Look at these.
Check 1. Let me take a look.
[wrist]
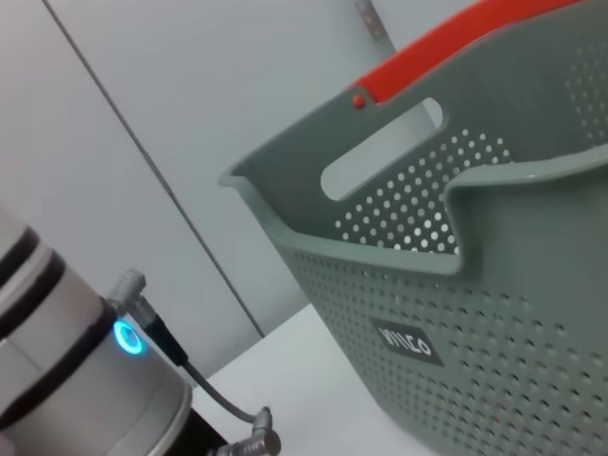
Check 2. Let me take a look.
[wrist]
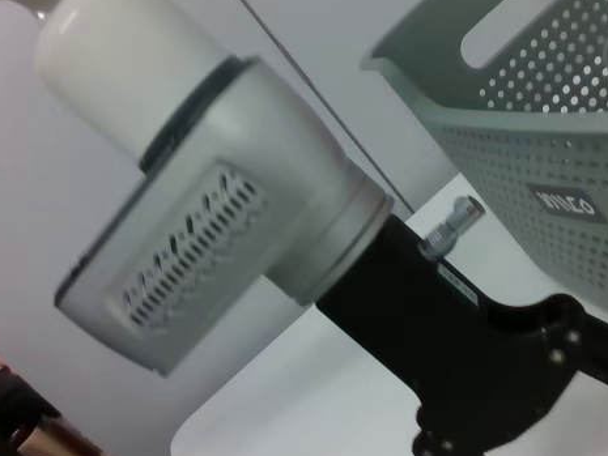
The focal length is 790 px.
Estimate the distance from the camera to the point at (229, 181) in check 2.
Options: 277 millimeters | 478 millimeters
277 millimeters
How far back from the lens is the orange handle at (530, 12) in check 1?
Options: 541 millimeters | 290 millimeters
541 millimeters
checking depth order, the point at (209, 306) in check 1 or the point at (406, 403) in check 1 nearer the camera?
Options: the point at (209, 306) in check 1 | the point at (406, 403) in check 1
the point at (406, 403) in check 1
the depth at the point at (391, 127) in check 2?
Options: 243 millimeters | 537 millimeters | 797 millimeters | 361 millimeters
797 millimeters
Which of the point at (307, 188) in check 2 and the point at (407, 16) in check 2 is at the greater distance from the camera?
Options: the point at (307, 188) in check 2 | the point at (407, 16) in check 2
the point at (407, 16) in check 2
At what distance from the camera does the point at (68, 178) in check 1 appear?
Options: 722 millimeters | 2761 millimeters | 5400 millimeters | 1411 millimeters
722 millimeters
